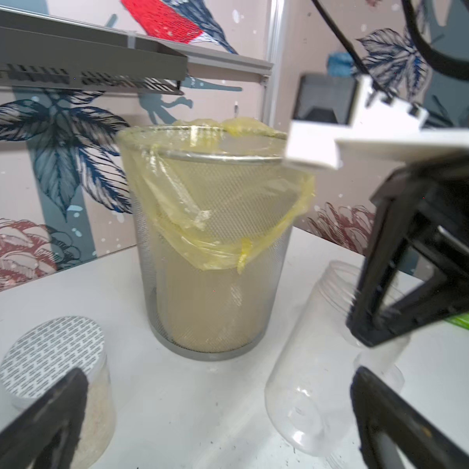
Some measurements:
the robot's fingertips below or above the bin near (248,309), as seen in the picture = below
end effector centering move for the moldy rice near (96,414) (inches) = 4.6 to the left and 7.0 down
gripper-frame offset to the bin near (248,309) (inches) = 1.7 to the right, 6.5 down and 8.3 forward
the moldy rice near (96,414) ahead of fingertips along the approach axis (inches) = 3.5
